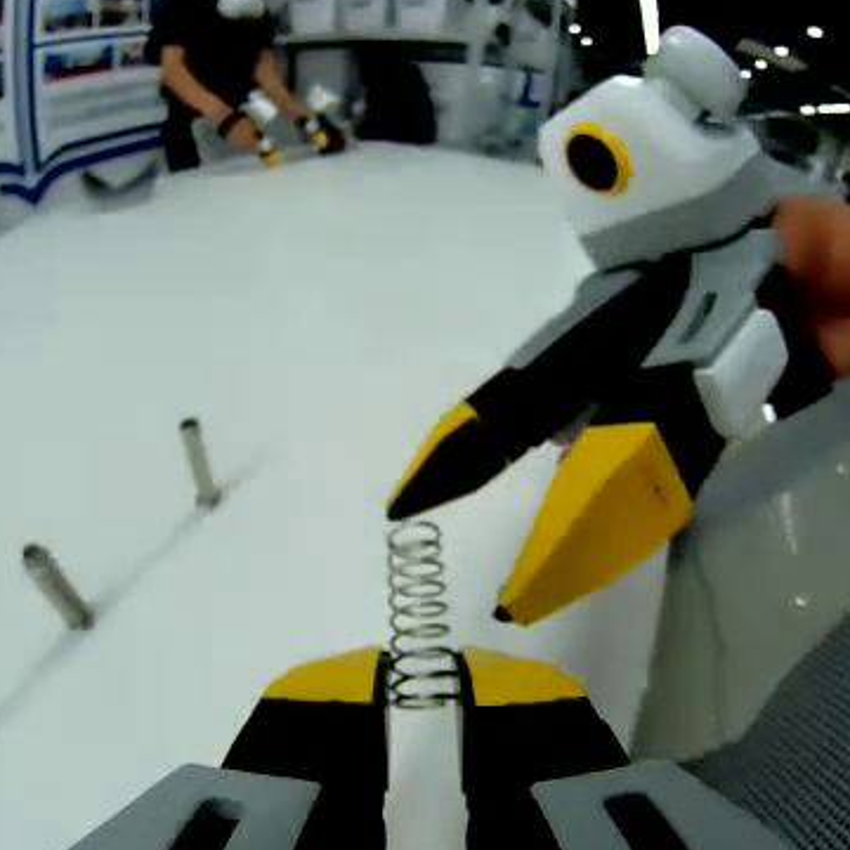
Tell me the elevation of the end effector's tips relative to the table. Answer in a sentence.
The drop is 10.1 cm.
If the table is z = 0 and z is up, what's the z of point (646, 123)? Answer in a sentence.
Its height is 21.9 cm.
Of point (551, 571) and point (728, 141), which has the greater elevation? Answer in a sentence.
It's point (728, 141).
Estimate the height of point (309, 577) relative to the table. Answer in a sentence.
It's 0.0 cm up.
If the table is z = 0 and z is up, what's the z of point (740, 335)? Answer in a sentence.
It's 17.7 cm up.
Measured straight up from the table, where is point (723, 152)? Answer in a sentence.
Its height is 21.8 cm.
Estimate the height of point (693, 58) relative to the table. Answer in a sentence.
Its height is 24.8 cm.
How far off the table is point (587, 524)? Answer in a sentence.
Its height is 14.1 cm.
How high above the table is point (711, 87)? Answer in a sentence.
It's 23.9 cm up.
